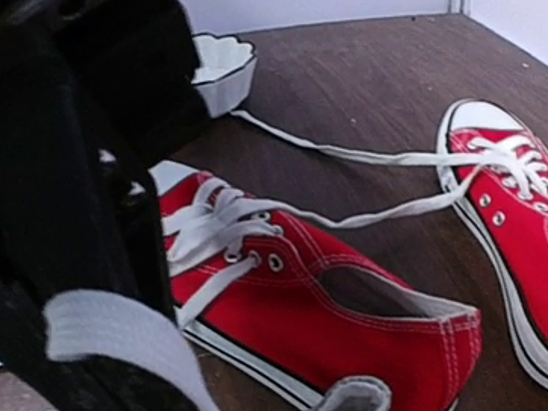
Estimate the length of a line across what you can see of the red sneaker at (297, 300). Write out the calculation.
Physical size ~ 7.9 cm
Opposite edges: (255, 377), (333, 237)
Apparent size = sqrt((333 - 255)**2 + (377 - 237)**2) = 160 px
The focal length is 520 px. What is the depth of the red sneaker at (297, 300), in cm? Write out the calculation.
Depth = focal length * physical size / apparent size = 520 * 7.9 / 160 = 25.7 cm
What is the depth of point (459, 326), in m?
0.184
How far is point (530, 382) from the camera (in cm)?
23.6
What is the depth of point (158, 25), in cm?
10.2
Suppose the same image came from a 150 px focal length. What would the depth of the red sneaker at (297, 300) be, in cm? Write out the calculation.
Depth = focal length * physical size / apparent size = 150 * 7.9 / 160 = 7.4 cm
